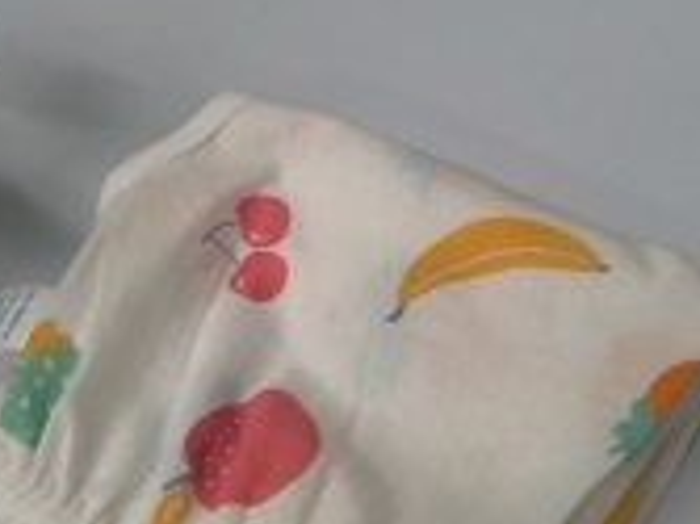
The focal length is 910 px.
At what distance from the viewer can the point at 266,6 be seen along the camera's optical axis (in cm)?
34.1

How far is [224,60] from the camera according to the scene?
32.7cm

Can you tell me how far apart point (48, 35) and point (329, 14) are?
14.2 cm

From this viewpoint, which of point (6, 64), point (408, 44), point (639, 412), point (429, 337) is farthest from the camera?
point (6, 64)

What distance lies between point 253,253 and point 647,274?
9.3 cm

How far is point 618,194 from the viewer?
0.736ft

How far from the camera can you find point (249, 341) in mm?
216

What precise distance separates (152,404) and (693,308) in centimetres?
11.7

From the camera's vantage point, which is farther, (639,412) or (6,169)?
(6,169)

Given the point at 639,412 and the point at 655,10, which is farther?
the point at 655,10

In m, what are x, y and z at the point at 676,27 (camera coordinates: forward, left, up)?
(0.255, -0.090, 0.065)

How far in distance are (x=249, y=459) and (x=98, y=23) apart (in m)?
0.254

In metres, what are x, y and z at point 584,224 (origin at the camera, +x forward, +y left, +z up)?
(0.202, -0.051, 0.008)

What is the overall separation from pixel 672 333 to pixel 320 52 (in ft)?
0.563

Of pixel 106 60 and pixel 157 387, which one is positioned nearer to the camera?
pixel 157 387

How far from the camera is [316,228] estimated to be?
0.228 metres

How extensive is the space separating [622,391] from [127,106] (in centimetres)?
22.0

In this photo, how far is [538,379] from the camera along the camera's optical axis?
18.6 cm

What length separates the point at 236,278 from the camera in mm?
223

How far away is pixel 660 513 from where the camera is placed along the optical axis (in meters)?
0.172

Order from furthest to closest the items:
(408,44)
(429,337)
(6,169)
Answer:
(6,169), (408,44), (429,337)

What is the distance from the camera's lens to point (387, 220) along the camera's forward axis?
0.222 m

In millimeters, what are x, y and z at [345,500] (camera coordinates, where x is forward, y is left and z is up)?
(181, 1, -47)
